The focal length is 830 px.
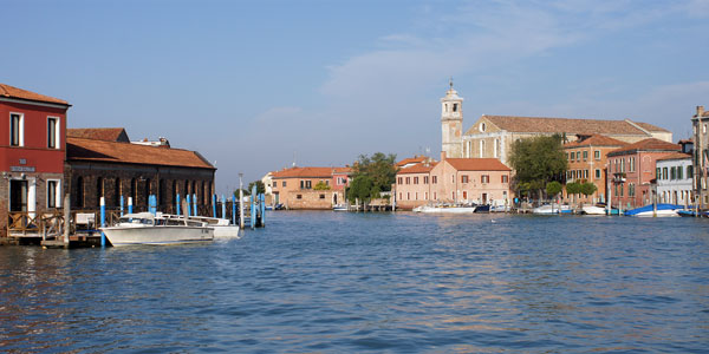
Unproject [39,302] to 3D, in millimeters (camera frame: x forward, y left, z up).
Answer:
(18500, 7051, -2818)

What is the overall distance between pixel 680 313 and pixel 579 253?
15.4m

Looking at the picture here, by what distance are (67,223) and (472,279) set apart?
1586cm

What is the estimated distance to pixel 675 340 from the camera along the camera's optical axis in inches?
569

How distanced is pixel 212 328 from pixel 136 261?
12817mm

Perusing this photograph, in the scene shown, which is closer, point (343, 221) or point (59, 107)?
point (59, 107)

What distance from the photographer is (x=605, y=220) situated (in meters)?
65.2

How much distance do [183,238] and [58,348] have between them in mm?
22011

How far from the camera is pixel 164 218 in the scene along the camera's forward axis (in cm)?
3553

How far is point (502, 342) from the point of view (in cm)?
1432

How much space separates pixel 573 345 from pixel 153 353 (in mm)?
7075

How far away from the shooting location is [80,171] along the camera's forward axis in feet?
121

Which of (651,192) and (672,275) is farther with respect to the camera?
(651,192)

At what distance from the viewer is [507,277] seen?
24062 millimetres

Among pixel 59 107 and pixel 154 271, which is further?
pixel 59 107

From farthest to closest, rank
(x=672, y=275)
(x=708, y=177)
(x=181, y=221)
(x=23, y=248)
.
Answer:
(x=708, y=177) > (x=181, y=221) > (x=23, y=248) > (x=672, y=275)

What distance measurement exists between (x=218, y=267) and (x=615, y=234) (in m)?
26.1

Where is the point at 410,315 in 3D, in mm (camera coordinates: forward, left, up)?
(17172, -1167, -2886)

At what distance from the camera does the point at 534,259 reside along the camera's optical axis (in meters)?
30.1

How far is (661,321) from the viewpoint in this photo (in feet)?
53.7

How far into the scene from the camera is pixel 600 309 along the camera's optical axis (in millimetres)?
17797

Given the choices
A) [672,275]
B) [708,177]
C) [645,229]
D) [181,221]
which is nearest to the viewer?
[672,275]

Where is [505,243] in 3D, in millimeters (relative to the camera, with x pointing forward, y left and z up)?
(39031, -7118, -3154)
